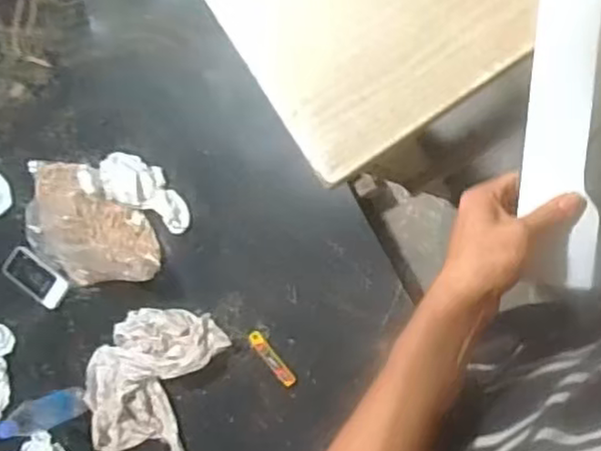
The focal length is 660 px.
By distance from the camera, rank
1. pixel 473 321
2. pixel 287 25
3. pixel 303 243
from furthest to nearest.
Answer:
pixel 303 243
pixel 287 25
pixel 473 321

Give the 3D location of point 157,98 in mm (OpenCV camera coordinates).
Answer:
(-285, -265, 1510)

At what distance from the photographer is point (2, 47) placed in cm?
160.2

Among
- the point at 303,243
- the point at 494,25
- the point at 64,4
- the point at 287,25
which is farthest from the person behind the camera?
the point at 64,4

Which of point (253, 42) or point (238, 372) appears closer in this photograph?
point (253, 42)

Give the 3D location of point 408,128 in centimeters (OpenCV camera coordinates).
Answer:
(8.8, -7.7, 52.2)

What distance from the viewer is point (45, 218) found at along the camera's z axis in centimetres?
150.4

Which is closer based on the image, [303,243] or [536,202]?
[536,202]

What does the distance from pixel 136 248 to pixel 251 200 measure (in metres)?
0.26

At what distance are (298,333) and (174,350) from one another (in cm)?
25.4

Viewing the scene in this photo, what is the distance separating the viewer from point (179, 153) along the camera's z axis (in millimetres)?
1489

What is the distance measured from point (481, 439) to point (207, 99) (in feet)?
3.79

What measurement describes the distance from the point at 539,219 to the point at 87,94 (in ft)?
4.22

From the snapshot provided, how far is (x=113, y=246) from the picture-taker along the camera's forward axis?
1492 mm

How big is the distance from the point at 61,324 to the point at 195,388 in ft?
1.09

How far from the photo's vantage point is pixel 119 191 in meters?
1.49

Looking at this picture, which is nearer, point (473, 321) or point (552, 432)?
point (552, 432)

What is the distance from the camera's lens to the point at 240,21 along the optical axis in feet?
1.88

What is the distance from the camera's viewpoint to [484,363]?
0.55m

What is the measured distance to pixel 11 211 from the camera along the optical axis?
5.285 ft

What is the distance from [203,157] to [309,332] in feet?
1.42

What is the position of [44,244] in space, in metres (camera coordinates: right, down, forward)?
(-0.486, 0.042, 1.448)

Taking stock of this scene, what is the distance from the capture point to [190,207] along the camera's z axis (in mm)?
1484
